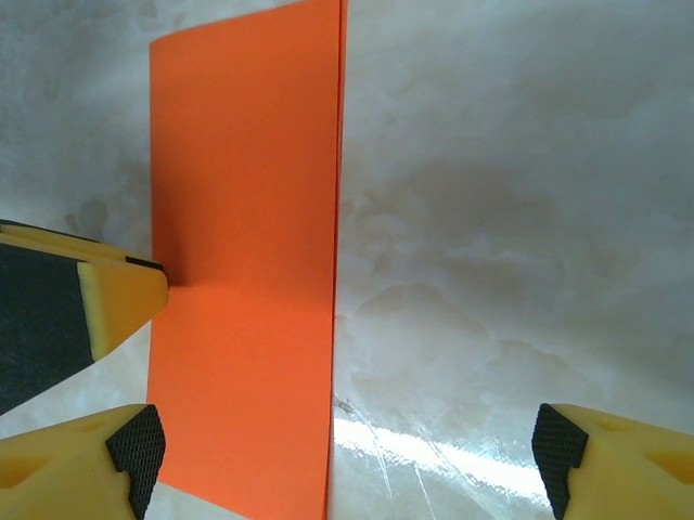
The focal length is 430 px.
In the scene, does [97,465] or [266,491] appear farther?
[266,491]

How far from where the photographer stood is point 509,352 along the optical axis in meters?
0.12

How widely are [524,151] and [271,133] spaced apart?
90mm

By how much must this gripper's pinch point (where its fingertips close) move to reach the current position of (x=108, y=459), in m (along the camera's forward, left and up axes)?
(-0.018, 0.043, 0.000)

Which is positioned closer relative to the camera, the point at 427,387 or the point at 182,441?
the point at 427,387

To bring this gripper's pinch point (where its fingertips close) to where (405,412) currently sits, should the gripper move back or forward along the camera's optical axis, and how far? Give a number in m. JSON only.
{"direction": "forward", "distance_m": 0.047}

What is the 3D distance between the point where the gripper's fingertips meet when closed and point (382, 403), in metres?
0.05

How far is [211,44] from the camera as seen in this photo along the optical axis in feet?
0.57

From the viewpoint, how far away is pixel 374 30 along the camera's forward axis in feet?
0.46

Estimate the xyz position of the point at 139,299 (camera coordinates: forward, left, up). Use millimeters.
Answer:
(161, 79, -13)

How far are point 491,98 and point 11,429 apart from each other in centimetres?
33.6

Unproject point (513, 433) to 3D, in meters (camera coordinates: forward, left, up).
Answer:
(0.124, -0.049, -0.050)

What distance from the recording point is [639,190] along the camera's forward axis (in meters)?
0.11

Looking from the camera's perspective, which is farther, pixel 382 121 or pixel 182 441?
pixel 182 441

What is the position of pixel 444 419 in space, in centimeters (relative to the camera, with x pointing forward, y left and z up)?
(13.4, -3.0, -4.9)

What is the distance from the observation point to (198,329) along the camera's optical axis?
0.606 ft

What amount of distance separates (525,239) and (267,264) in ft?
0.30

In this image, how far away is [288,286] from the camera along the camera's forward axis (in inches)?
6.32

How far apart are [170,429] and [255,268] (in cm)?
9.3

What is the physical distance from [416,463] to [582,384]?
58mm

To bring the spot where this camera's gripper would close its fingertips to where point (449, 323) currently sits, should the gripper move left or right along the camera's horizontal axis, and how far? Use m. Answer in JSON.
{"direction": "right", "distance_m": 0.031}

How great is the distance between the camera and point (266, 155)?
163 millimetres

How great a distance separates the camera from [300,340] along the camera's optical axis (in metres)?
0.16

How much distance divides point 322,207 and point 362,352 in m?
0.05

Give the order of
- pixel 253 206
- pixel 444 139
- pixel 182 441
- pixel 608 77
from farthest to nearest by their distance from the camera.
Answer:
pixel 182 441, pixel 253 206, pixel 444 139, pixel 608 77

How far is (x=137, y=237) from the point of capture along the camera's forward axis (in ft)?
0.66

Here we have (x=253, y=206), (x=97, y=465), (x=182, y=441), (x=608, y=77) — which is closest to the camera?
(x=97, y=465)
